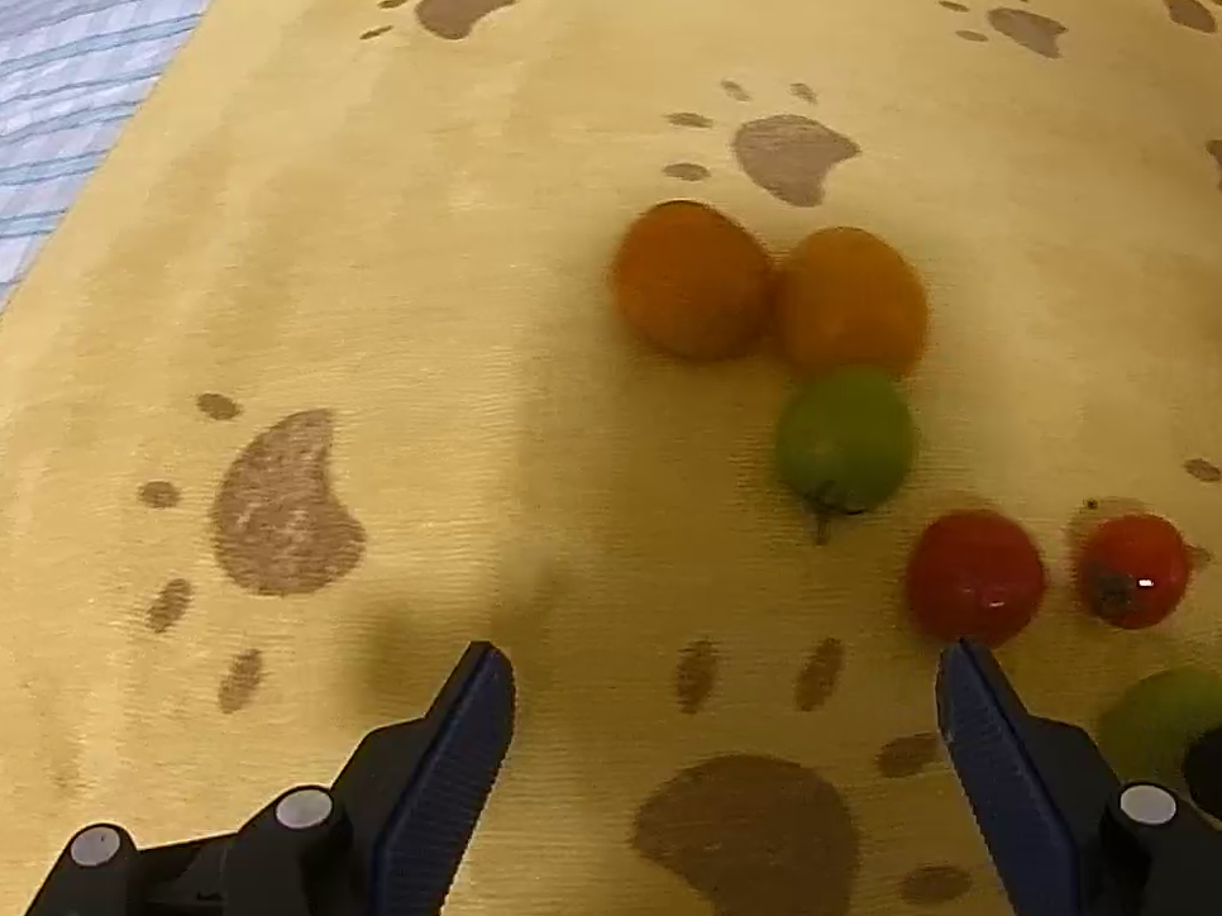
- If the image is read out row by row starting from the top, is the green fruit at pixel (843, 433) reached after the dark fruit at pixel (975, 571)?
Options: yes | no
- no
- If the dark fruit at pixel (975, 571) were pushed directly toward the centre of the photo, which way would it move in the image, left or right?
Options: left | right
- left
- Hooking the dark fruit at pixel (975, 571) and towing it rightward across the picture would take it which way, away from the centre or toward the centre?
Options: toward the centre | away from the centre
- away from the centre
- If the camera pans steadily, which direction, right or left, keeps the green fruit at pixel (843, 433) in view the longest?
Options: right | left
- right
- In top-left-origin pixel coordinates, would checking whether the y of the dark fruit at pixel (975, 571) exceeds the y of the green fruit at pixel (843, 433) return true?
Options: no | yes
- yes
